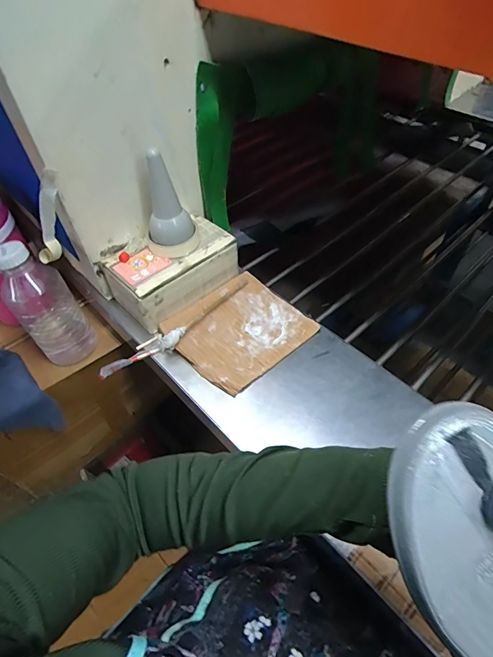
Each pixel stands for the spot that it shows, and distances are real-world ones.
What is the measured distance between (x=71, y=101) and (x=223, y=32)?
246 mm

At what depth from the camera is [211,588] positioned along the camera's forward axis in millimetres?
411

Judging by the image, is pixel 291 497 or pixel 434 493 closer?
pixel 434 493

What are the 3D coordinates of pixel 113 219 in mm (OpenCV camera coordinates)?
(-203, -166, 576)

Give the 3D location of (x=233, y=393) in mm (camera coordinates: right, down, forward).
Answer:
(-19, 93, 541)

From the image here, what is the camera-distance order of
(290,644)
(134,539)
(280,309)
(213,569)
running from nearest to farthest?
(134,539) < (290,644) < (213,569) < (280,309)

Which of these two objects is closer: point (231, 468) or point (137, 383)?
point (231, 468)

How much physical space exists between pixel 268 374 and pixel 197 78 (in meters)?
0.444

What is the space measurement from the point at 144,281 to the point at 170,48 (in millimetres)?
313

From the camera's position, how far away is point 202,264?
598 millimetres

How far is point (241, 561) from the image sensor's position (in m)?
0.456

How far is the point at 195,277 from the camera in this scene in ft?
1.966

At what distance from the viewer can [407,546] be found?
18.4 cm

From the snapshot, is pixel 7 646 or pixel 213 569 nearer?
pixel 7 646

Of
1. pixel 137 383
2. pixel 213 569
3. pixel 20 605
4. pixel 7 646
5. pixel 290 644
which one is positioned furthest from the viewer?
pixel 137 383

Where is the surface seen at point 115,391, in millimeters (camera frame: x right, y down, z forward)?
(-269, 130, 778)

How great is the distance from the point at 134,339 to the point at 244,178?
469 mm

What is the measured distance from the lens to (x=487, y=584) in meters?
0.186

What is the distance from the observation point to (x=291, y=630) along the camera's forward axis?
37.1 cm

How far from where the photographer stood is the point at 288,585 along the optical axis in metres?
0.441

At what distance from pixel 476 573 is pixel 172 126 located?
0.617 meters

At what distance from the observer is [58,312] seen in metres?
0.636

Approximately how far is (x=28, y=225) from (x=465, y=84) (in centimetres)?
138.8
